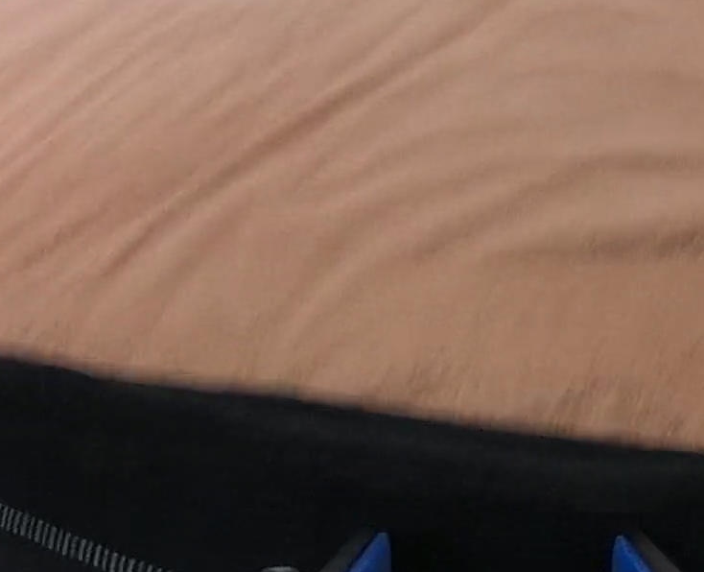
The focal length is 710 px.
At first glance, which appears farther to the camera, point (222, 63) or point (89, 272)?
point (222, 63)

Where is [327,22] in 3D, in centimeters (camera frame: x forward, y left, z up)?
(35.5, 1.7, 13.5)

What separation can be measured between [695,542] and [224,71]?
1.022 ft

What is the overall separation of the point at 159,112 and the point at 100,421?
21.0 centimetres

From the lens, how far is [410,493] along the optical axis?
130mm

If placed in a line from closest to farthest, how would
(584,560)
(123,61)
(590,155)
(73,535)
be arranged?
(584,560)
(73,535)
(590,155)
(123,61)

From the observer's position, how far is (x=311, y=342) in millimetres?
199

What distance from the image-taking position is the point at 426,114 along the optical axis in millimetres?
267

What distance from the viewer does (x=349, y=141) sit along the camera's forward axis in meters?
0.268

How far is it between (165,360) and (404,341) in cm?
7.5

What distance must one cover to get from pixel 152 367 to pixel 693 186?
0.172 metres

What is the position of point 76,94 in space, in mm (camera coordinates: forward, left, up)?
(400, 168, 115)

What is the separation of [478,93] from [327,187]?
70mm

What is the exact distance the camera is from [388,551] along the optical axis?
0.124m

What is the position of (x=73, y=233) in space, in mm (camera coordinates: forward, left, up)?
(289, 118, 24)

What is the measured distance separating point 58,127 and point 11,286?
0.132m

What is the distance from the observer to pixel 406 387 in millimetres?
177

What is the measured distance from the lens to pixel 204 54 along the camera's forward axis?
37.3cm

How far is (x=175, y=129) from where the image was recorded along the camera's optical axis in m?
0.322

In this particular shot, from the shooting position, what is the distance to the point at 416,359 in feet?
0.601

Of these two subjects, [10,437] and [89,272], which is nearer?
[10,437]

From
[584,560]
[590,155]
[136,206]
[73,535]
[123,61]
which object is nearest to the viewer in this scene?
[584,560]
